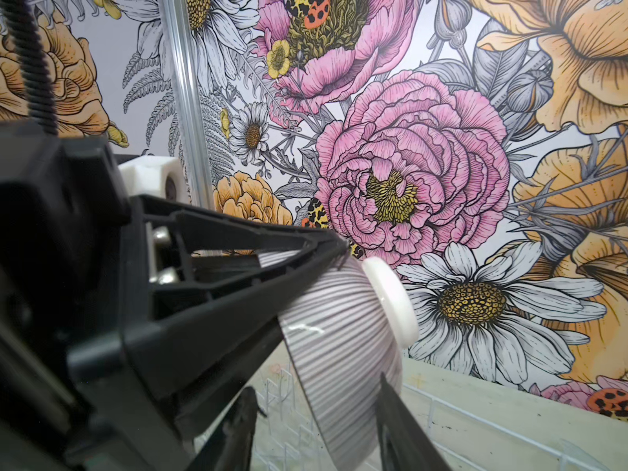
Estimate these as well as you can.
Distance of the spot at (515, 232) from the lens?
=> Approx. 41.1 centimeters
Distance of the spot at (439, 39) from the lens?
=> Approx. 41.4 centimeters
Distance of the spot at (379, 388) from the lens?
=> Approx. 8.9 centimeters
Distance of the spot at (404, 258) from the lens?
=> Approx. 50.4 centimeters
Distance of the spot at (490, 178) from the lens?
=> Approx. 41.4 centimeters
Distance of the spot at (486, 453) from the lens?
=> Approx. 34.1 centimeters
